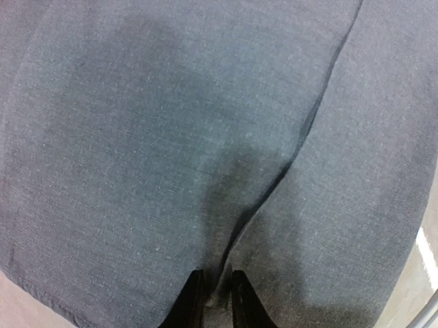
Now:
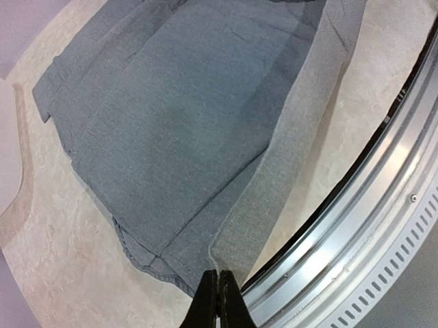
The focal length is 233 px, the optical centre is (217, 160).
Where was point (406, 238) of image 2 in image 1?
out of view
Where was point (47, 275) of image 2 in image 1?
out of view
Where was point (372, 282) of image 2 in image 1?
out of view
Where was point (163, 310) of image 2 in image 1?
out of view
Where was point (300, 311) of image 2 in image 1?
out of view
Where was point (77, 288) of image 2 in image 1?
out of view
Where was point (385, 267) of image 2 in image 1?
out of view
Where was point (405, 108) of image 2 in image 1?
out of view
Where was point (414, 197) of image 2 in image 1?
out of view
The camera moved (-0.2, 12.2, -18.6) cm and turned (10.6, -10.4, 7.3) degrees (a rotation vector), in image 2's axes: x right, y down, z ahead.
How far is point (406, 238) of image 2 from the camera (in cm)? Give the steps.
Match in image 1: out of view, so can't triangulate
Estimated depth ≈ 20.0 cm
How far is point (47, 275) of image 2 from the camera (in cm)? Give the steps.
Match in image 1: out of view, so can't triangulate
Estimated depth ≈ 27.5 cm
